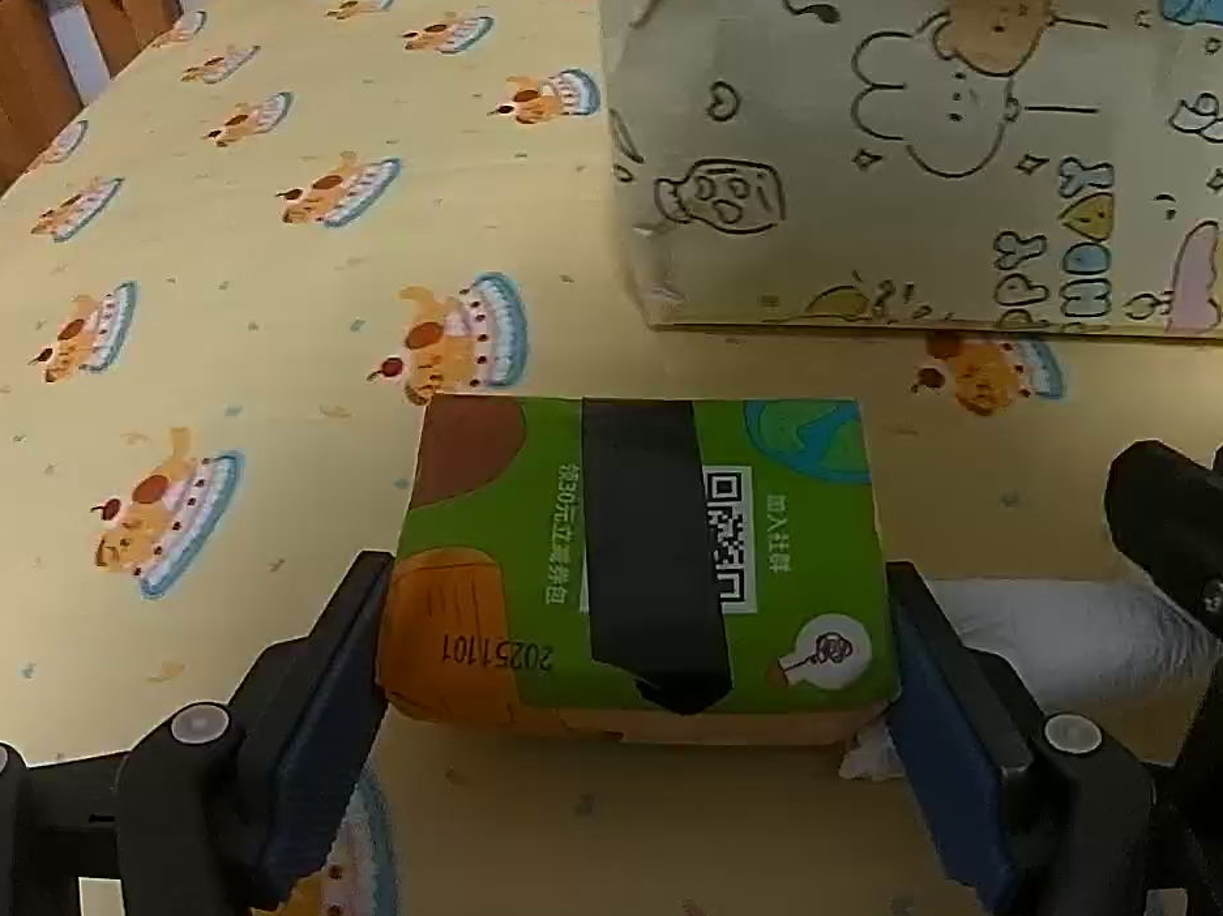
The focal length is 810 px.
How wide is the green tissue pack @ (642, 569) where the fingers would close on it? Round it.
7 centimetres

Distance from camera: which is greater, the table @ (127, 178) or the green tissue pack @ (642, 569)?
The table

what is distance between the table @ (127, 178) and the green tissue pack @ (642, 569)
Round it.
26 centimetres

